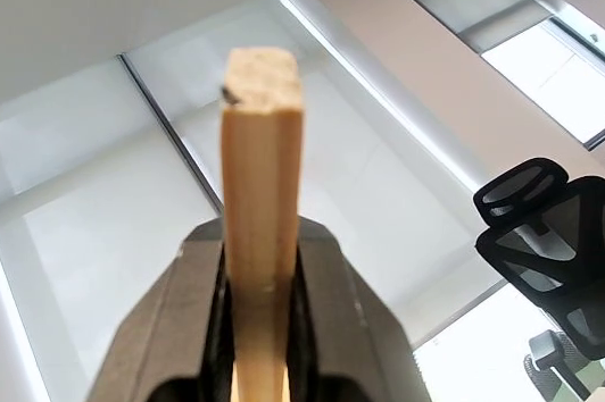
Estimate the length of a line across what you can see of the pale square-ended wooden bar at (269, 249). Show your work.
True span ≈ 1.4 cm
Edges: (224, 249), (296, 249)
Span in the image = 296 − 224 = 72 px
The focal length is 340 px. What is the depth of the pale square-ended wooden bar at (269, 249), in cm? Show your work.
Depth = focal length × true span / span in the image = 340 × 1.4 / 72 = 6.6 cm
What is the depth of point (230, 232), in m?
0.064
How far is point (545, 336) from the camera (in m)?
1.075
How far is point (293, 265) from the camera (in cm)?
6.8
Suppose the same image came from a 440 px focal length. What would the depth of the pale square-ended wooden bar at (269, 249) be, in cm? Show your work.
Depth = focal length × true span / span in the image = 440 × 1.4 / 72 = 8.6 cm
